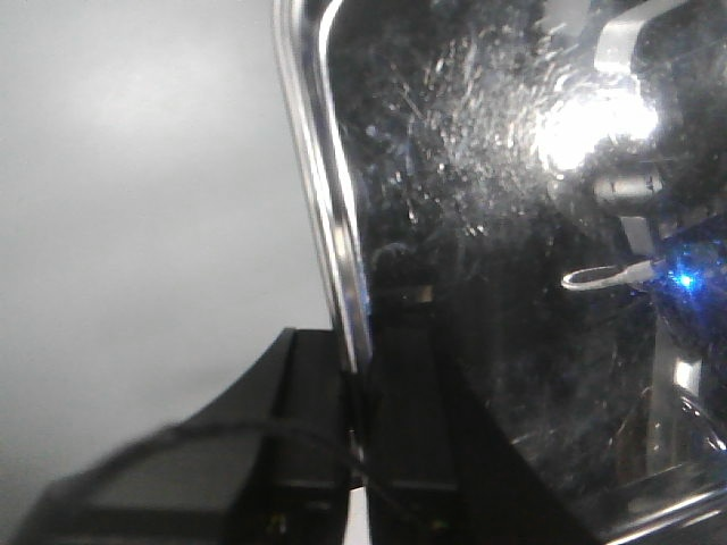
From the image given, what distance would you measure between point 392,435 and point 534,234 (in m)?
0.072

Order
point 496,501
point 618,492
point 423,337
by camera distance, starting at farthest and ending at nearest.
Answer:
1. point 618,492
2. point 423,337
3. point 496,501

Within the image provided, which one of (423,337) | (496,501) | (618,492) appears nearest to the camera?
(496,501)

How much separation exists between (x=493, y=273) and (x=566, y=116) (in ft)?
0.130

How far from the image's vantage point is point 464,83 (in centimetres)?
12.1

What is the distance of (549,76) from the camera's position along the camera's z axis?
0.414 ft

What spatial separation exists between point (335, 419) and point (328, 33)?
0.245ft

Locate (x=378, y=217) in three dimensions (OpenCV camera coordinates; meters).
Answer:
(0.006, -0.007, 0.124)

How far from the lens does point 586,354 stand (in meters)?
0.147

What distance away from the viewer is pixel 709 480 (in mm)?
164

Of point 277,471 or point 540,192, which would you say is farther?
point 540,192

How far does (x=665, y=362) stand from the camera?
0.501 ft

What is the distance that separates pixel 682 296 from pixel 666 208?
0.026 metres

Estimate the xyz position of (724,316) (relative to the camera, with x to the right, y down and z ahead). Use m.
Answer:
(0.099, 0.018, 0.149)

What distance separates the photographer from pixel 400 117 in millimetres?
121

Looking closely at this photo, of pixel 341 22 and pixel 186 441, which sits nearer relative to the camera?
pixel 186 441

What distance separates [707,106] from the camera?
13.5cm

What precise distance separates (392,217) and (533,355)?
2.14 inches

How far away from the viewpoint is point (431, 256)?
130mm

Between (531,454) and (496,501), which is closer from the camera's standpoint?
(496,501)

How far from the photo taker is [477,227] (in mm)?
131

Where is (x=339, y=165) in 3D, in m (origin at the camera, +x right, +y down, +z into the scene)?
(-0.002, -0.017, 0.115)

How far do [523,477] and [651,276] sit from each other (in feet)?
0.297
